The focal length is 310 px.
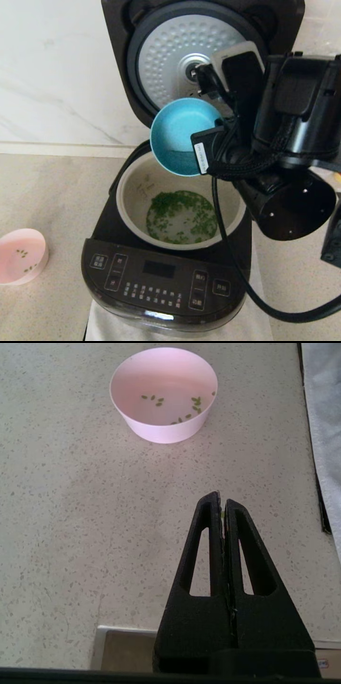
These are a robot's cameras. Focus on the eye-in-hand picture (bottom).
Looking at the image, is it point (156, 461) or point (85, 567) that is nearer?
point (85, 567)

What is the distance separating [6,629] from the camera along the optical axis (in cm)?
29.0

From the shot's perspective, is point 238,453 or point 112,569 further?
point 238,453

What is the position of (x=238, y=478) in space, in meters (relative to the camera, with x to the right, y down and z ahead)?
(0.076, -0.039, 0.343)

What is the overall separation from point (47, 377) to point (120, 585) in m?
0.302

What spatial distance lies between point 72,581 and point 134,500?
103 mm

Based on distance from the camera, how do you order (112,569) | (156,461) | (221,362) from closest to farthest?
(112,569) < (156,461) < (221,362)

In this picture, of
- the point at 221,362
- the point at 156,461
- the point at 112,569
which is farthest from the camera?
the point at 221,362

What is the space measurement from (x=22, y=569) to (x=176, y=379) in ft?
0.936

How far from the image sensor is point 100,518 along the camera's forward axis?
0.330m

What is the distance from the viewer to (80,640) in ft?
0.921

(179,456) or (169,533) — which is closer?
(169,533)

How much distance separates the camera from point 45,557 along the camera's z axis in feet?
1.037

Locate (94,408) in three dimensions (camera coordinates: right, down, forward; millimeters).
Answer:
(-95, -132, 396)

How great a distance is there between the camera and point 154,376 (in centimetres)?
39.4

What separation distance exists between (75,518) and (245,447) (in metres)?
0.209

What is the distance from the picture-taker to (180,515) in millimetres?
325

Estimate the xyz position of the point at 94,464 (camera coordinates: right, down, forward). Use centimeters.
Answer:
(-8.5, -5.6, 35.9)

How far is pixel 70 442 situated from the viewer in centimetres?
37.4

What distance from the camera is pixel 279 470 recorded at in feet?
1.137

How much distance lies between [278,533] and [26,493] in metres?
0.274

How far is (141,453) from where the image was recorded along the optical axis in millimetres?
362

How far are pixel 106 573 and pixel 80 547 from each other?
40 mm
